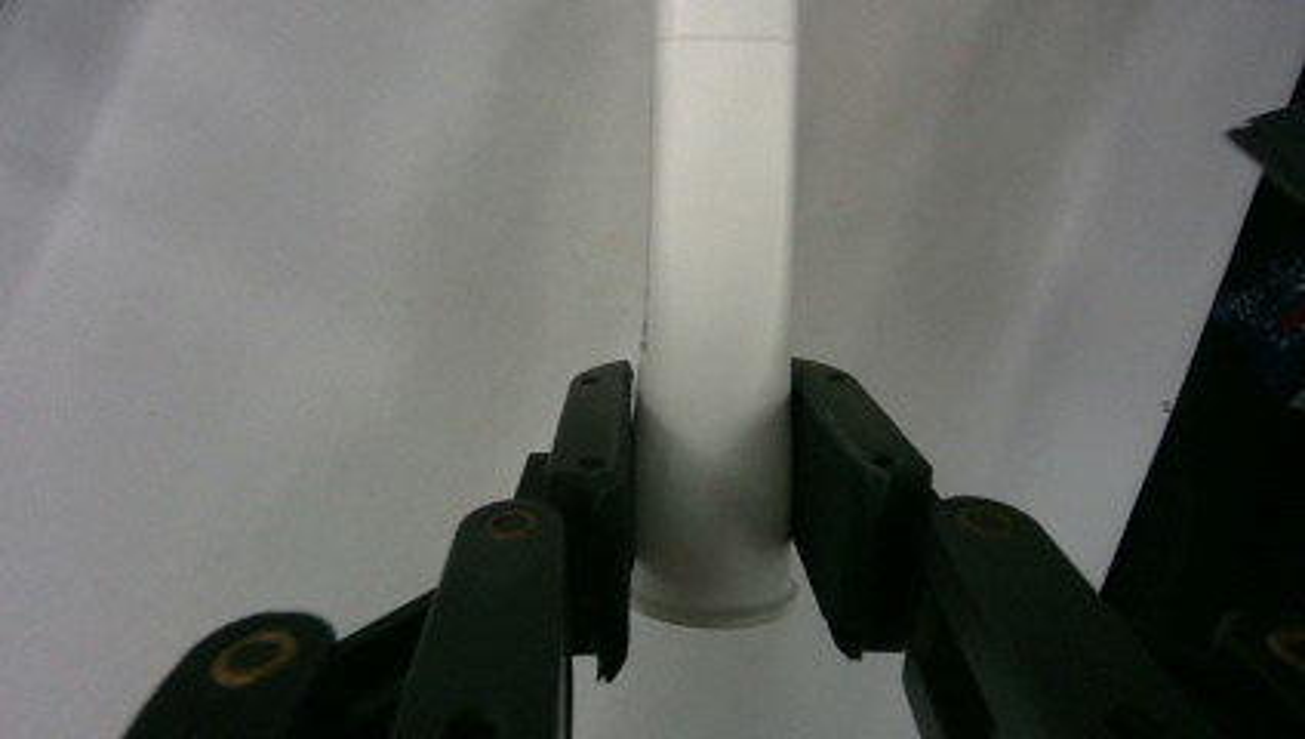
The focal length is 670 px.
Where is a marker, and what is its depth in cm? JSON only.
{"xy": [715, 309], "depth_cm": 7.6}
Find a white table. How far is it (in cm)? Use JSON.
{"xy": [281, 278], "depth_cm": 15.5}
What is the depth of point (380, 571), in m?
0.157
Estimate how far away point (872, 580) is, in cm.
6.1
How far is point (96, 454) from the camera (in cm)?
15.1
